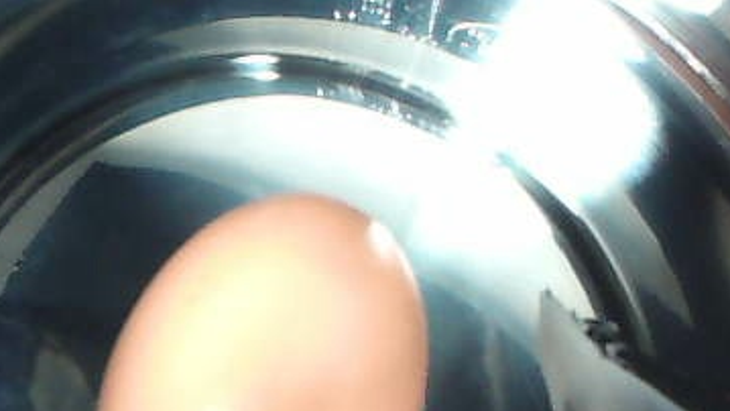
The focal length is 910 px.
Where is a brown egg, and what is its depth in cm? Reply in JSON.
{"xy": [265, 389], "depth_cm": 12.0}
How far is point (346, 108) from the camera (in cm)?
17.0
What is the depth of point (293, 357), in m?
0.122
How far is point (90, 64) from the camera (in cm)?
17.1
